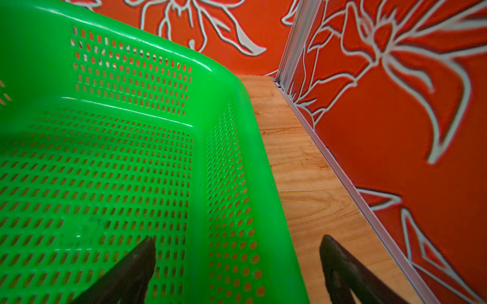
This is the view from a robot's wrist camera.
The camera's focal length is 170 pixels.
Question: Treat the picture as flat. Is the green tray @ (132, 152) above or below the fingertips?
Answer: above

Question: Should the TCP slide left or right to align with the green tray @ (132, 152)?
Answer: left

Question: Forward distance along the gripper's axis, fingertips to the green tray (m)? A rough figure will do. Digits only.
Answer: 0.11

